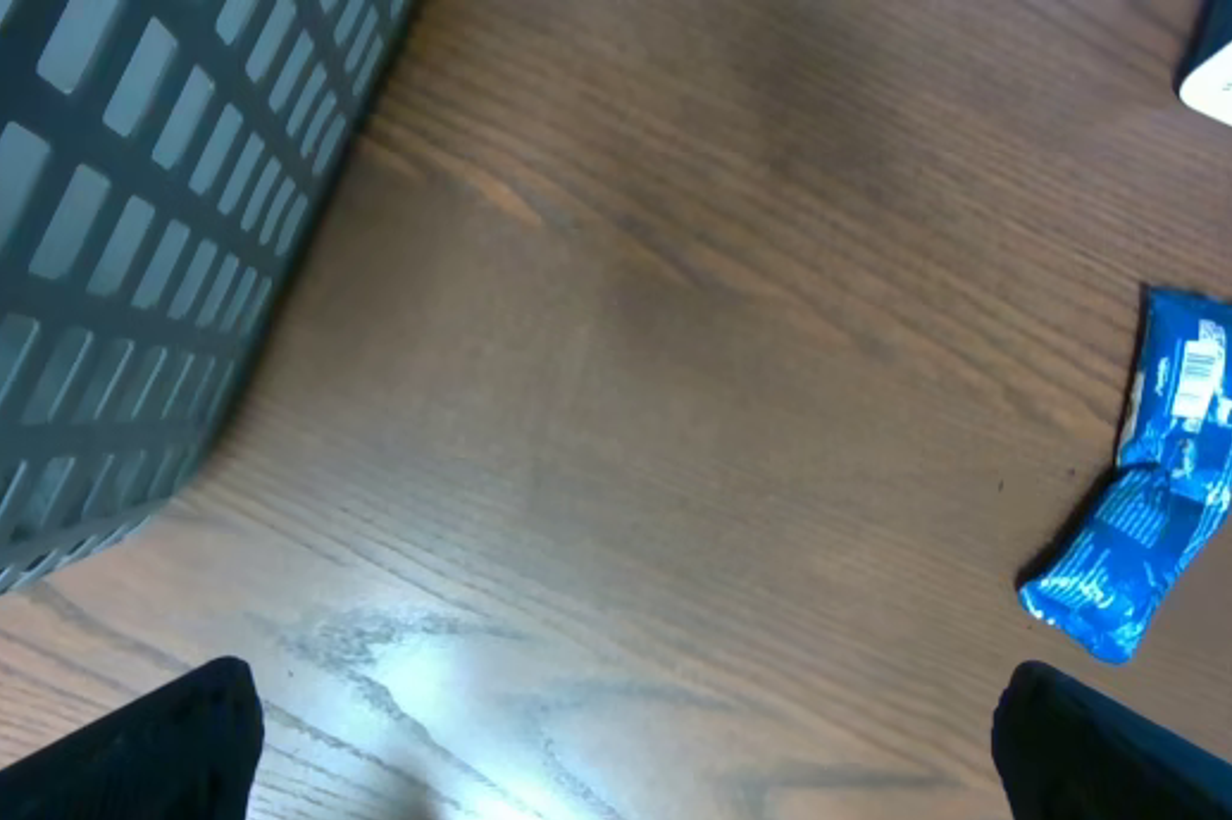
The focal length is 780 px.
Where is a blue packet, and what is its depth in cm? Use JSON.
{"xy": [1159, 511], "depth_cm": 36.6}
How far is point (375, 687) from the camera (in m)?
0.357
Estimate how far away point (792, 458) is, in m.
0.376
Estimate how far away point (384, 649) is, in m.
0.358
